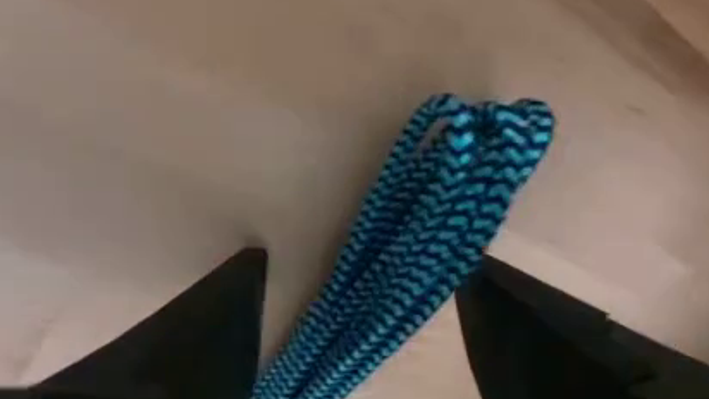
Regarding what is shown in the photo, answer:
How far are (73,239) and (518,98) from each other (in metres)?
0.081

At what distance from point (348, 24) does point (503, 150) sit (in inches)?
1.16

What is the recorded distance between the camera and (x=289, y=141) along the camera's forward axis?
3.64 inches

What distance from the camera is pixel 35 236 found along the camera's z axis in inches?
3.70

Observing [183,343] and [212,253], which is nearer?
[183,343]

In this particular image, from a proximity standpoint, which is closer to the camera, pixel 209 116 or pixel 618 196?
pixel 209 116

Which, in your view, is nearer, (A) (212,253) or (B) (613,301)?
(A) (212,253)

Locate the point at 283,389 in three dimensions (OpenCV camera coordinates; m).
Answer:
(-0.015, 0.038, 0.113)

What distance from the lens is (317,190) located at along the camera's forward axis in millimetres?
99

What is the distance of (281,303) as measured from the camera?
11.3 centimetres

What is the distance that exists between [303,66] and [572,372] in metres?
0.056

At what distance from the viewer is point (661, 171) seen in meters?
0.111

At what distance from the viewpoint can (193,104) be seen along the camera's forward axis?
8.5 centimetres

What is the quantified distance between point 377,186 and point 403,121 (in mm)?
12

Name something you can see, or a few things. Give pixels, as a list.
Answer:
- teal cable (434, 212)

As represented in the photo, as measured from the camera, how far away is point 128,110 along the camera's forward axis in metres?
0.084

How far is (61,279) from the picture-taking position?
100 mm

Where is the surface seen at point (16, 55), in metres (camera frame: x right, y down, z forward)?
(-0.049, -0.021, 0.076)
